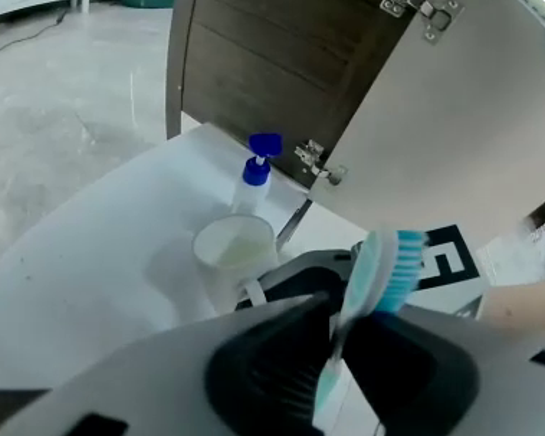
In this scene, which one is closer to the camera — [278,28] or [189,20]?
[278,28]

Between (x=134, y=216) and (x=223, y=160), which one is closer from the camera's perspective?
(x=134, y=216)

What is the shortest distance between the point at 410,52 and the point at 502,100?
137 millimetres

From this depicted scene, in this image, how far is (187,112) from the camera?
1.614 ft

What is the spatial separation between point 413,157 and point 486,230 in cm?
21.4

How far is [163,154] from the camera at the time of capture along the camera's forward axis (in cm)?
39.1

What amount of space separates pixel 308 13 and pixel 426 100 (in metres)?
0.209

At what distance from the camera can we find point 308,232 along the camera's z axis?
641 millimetres

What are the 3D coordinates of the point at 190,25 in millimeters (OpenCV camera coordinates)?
(-186, -365, 335)

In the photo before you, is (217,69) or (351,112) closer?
(351,112)

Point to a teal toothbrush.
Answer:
(384, 266)

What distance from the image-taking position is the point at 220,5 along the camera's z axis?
280 mm

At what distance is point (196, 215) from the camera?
345mm

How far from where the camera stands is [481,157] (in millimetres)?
206

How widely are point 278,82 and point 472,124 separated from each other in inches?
12.09

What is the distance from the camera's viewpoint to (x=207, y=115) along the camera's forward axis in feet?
1.512

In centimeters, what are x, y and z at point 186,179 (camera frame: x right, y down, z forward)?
(-15.1, -6.4, 37.6)

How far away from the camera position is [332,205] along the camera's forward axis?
1.331 feet
